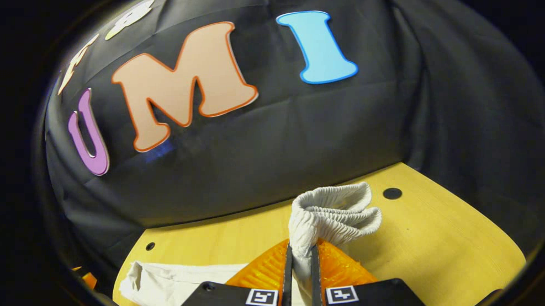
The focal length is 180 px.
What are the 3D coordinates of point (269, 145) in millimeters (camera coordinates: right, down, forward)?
(-6, -19, 387)

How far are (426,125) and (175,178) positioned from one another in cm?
76.5

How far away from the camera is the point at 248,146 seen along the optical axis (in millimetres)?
388

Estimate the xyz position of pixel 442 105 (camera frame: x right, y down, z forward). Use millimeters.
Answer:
(547, -205, 362)

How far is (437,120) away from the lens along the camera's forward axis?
392mm

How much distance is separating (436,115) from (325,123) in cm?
43.0

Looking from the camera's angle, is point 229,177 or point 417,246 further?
point 229,177

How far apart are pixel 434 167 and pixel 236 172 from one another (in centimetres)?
62.6

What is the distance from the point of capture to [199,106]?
14.14 inches

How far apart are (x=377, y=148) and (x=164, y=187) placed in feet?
1.918

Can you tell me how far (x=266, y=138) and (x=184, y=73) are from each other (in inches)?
10.19

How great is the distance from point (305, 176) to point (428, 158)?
1.435 feet

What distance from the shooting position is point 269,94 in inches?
14.01

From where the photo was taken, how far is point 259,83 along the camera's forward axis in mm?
347

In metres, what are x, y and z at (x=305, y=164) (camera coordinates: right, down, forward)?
(0.075, 0.029, 0.400)

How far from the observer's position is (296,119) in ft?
1.223

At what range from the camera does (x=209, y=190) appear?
420 millimetres

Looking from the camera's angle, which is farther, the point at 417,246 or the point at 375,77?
the point at 375,77

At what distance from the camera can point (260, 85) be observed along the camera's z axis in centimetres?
34.9

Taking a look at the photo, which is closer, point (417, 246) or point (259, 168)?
point (417, 246)

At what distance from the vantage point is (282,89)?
0.353 meters
